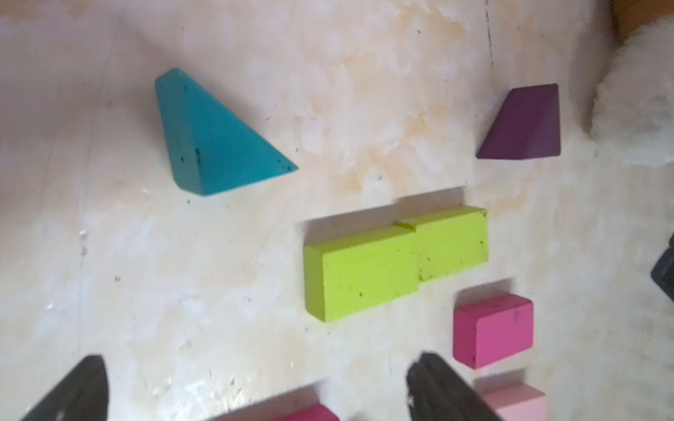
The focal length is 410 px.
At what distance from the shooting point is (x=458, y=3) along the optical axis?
25.0 cm

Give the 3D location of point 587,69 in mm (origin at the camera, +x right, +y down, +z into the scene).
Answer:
(195, -108, 358)

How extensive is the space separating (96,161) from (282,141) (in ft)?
0.262

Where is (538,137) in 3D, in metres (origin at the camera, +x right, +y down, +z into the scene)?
(0.114, -0.043, 0.262)

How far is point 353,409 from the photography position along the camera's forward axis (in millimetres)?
228

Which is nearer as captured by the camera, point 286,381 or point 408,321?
point 286,381

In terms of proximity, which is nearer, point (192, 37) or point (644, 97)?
point (192, 37)

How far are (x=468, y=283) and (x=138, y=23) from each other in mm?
236

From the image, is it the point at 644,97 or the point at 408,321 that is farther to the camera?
the point at 644,97

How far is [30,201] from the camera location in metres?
0.121

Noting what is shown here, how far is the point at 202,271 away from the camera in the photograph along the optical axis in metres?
0.165

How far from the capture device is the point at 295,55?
0.181 m

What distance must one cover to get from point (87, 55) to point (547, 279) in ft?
1.098

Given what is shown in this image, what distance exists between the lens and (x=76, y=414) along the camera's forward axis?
0.077 meters

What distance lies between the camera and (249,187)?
0.174m

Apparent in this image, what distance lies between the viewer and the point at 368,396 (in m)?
0.235

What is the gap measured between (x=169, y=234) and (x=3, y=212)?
57 mm

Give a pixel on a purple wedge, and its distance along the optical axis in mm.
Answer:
(525, 125), 268 mm

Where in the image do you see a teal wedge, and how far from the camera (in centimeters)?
[213, 140], 13.0 centimeters
